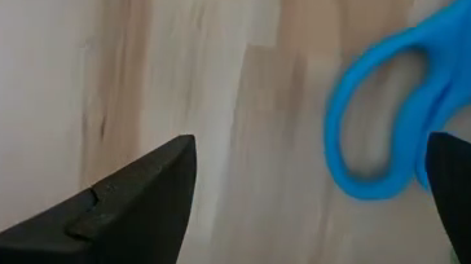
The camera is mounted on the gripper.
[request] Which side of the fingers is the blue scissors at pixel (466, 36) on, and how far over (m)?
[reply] 0.046m right.
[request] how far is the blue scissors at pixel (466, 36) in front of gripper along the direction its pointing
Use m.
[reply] About 0.023m.
